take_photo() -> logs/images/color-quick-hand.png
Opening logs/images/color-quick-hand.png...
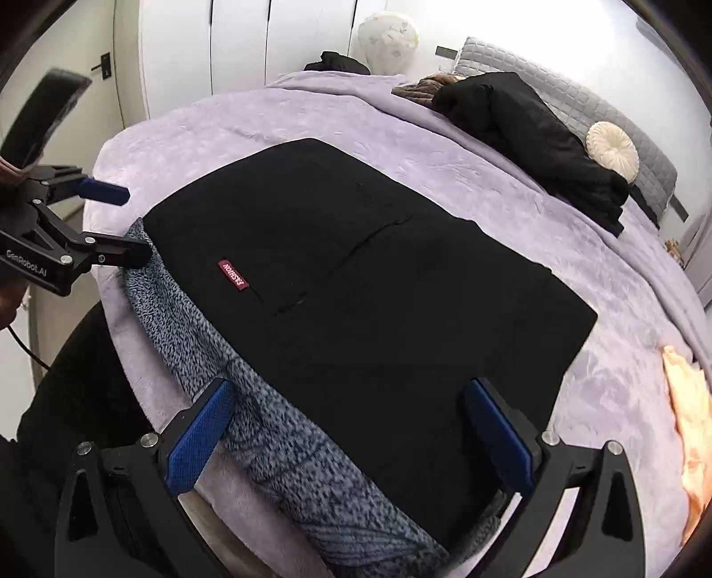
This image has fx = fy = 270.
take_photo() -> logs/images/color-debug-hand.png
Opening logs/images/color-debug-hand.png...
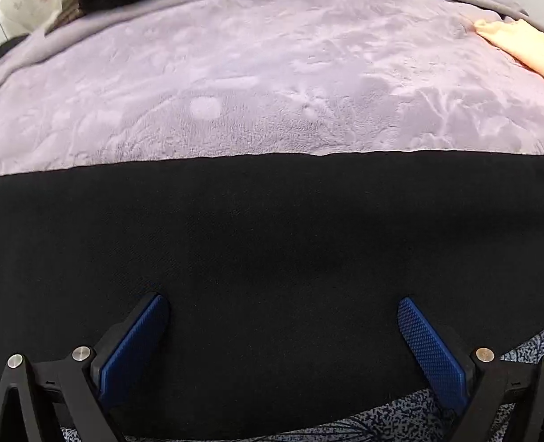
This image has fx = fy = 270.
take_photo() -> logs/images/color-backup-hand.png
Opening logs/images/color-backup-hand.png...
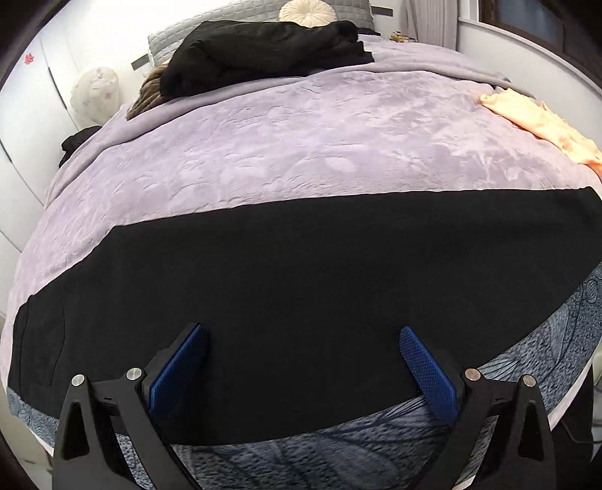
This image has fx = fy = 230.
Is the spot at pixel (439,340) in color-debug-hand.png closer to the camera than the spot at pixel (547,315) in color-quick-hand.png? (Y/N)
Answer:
Y
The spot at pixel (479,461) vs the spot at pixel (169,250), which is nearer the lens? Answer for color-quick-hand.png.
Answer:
spot at pixel (479,461)
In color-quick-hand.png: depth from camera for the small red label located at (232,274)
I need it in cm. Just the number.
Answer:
12.5
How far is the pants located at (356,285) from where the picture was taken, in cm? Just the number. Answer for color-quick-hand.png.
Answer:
12.2
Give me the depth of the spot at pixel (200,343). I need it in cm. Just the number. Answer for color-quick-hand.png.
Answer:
11.2
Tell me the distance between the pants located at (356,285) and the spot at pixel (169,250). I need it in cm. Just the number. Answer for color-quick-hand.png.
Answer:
11.5
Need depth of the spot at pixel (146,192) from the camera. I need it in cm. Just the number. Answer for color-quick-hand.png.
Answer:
23.6
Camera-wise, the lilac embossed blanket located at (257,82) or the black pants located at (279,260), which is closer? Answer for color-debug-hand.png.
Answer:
black pants
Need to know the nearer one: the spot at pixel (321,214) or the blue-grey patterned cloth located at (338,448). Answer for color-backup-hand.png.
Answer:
blue-grey patterned cloth located at (338,448)
